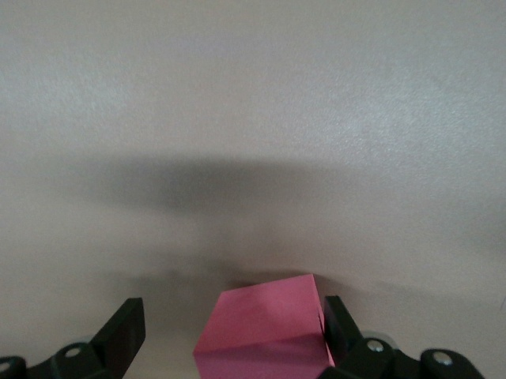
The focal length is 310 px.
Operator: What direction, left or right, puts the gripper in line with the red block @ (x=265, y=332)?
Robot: Right.
